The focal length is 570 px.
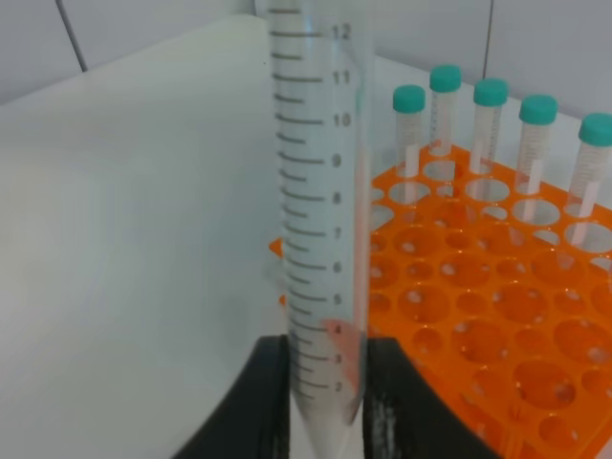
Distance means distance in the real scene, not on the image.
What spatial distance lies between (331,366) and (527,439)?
0.610 ft

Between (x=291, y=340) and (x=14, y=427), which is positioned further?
(x=291, y=340)

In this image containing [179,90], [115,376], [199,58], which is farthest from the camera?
[199,58]

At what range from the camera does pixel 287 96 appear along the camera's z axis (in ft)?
0.306

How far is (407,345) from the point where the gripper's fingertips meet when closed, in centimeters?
18.8

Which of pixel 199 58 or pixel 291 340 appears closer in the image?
pixel 291 340

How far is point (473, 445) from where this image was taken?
7.8 centimetres

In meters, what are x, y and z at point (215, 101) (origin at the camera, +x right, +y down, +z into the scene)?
(-0.097, -0.145, 0.636)

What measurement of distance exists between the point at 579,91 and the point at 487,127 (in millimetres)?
213

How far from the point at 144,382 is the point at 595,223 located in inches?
11.61

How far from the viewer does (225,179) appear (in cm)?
52.2

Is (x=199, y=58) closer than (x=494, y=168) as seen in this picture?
No

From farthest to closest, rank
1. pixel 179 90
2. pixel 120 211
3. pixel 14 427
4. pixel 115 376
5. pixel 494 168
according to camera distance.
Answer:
pixel 179 90 > pixel 120 211 > pixel 494 168 > pixel 115 376 > pixel 14 427

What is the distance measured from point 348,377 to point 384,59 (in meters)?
0.618

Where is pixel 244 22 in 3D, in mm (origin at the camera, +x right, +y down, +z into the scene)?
(-83, -293, 807)

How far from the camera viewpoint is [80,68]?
0.728 meters

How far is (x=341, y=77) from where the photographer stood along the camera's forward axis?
0.298ft

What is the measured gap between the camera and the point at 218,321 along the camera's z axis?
0.394 meters

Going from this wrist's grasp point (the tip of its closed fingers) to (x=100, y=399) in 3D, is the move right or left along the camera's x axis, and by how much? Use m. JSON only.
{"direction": "left", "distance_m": 0.041}

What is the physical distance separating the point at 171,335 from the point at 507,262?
220 millimetres

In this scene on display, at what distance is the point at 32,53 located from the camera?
2.239 feet

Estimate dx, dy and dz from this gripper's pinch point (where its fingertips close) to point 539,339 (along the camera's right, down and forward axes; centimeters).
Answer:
(11.7, 2.5, 18.1)

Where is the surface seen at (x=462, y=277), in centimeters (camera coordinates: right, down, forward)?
(9.4, 2.6, 34.2)

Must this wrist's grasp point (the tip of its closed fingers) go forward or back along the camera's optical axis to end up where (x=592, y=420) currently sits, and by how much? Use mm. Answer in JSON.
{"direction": "back", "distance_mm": 26}

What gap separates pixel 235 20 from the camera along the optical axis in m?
0.816

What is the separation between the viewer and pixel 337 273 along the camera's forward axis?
103mm

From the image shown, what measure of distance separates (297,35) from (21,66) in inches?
27.48
